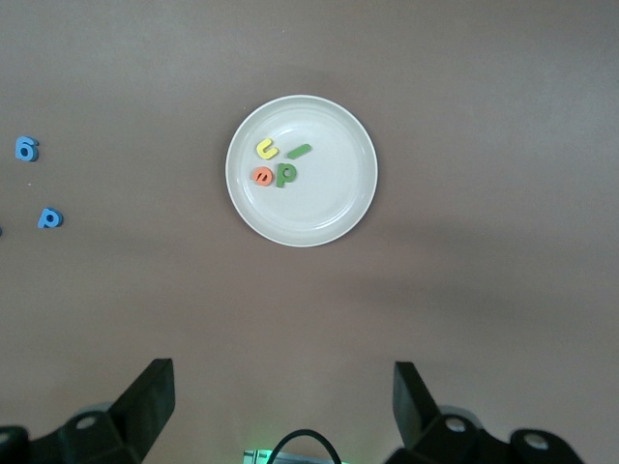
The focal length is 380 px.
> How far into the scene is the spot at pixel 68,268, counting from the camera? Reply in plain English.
Approximately 56.4 cm.
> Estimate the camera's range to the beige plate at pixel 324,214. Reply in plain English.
Close to 52.5 cm.
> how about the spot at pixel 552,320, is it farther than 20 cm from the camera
Yes
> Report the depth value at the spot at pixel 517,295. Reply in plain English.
The camera is 55.3 cm from the spot at pixel 517,295.
